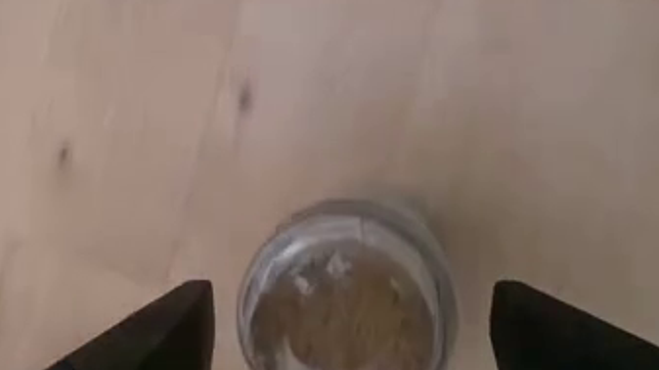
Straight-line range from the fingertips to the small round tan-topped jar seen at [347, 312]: 3 millimeters.
